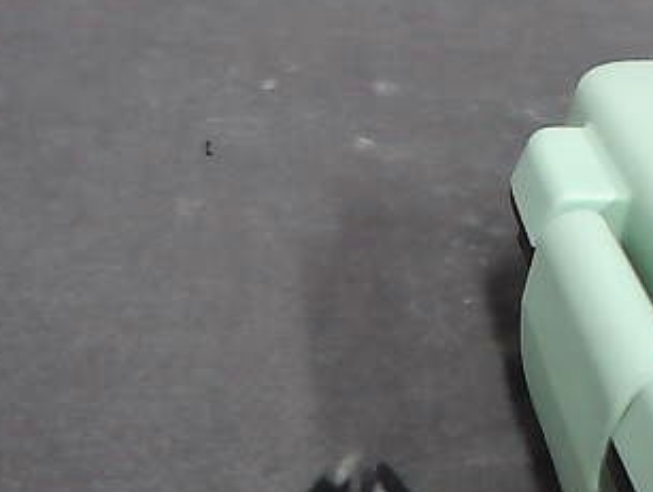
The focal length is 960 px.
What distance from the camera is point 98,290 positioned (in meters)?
0.35

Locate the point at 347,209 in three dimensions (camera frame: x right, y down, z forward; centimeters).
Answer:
(0.9, -1.5, 41.2)

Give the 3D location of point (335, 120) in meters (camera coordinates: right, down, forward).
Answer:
(0.004, -0.063, 0.488)

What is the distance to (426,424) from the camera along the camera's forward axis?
0.30 meters

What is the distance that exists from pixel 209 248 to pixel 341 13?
0.962 feet

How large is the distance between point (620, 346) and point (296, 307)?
0.15 meters

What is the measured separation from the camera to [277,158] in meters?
0.45

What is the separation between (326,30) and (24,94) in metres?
0.19

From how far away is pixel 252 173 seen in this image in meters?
0.43

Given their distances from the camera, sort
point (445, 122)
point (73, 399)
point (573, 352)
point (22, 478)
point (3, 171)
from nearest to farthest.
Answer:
point (573, 352), point (22, 478), point (73, 399), point (3, 171), point (445, 122)

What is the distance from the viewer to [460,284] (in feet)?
1.21

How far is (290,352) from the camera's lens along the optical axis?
328 mm

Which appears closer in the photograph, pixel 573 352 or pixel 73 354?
pixel 573 352

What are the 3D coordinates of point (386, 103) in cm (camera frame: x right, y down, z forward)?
(3.1, -7.5, 50.9)

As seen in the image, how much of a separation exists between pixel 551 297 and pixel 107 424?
0.14 metres

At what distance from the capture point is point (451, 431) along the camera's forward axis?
0.979 feet

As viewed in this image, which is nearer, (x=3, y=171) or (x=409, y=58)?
(x=3, y=171)

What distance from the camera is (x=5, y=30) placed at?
56.2cm

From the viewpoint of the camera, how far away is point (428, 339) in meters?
0.34

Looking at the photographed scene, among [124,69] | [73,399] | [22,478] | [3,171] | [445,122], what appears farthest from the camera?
[124,69]

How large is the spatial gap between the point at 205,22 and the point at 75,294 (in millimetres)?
291

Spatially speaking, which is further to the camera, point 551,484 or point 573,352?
point 551,484

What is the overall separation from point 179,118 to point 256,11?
0.17 metres
